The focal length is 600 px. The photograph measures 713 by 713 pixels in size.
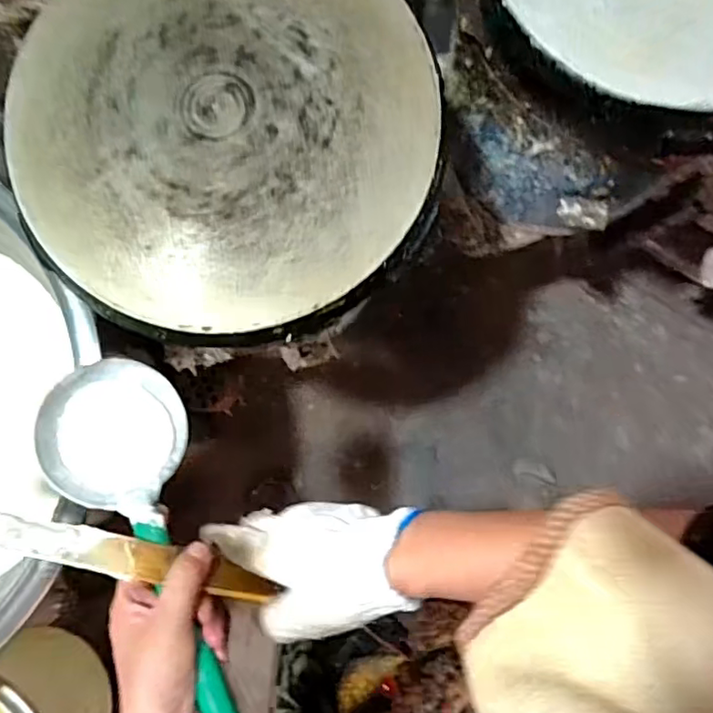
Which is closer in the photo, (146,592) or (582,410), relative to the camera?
(146,592)

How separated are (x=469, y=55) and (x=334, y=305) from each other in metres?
0.37

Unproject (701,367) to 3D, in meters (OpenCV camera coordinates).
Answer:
(0.774, 0.022, 1.401)

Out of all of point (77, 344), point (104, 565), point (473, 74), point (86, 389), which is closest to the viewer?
point (104, 565)

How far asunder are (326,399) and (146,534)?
0.90 meters

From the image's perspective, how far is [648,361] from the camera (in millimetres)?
1422

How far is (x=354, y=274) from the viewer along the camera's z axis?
0.52 meters

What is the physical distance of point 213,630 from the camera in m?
0.40

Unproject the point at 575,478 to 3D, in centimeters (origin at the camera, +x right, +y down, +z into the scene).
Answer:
(46.7, 26.0, 132.6)

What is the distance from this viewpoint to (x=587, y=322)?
1373 millimetres

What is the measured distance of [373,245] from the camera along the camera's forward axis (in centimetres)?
51.7

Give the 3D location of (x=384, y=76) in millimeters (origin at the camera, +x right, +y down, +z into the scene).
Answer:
(24, -245, 512)

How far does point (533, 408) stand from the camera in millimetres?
1363

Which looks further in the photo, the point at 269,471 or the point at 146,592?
the point at 269,471

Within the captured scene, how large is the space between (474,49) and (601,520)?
57.5 cm

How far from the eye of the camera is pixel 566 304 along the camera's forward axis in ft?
4.46

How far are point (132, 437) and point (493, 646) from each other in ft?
1.07

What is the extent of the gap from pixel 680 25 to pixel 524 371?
90.5cm

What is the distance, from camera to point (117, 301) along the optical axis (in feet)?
1.66

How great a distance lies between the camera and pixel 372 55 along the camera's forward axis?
51.1 cm

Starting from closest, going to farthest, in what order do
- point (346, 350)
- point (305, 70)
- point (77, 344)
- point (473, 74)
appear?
point (305, 70) → point (77, 344) → point (473, 74) → point (346, 350)

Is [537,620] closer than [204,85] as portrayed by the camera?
Yes

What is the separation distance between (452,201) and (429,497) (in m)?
0.67
